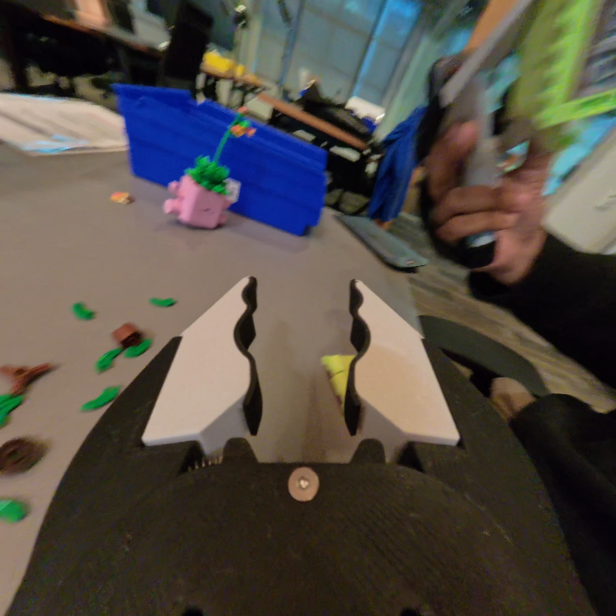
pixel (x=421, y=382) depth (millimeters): 76
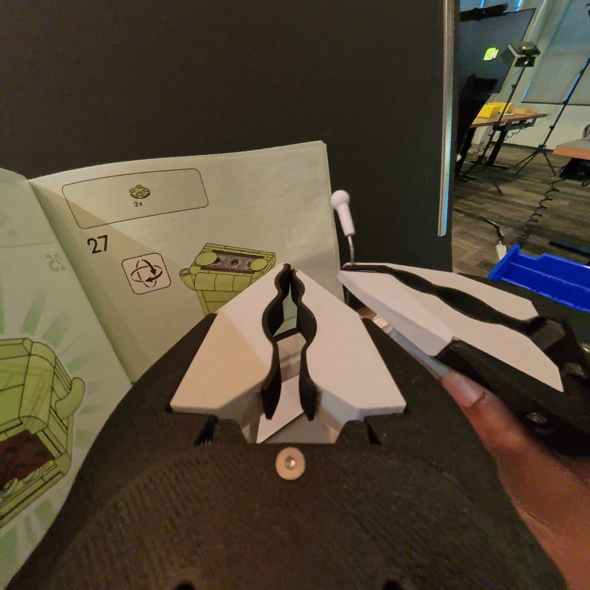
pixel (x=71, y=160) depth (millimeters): 96
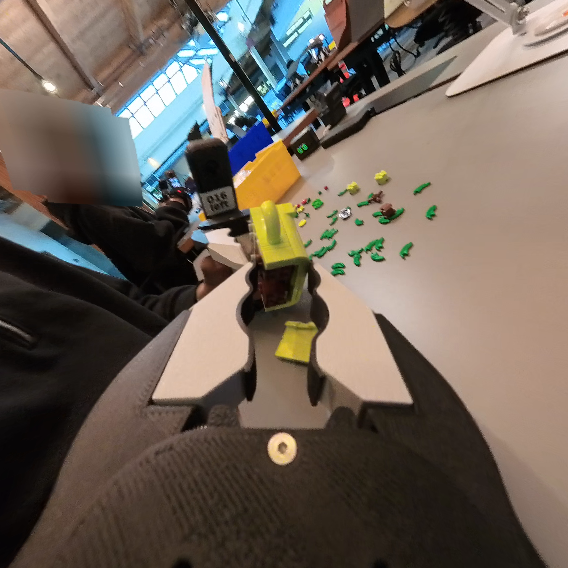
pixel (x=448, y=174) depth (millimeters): 260
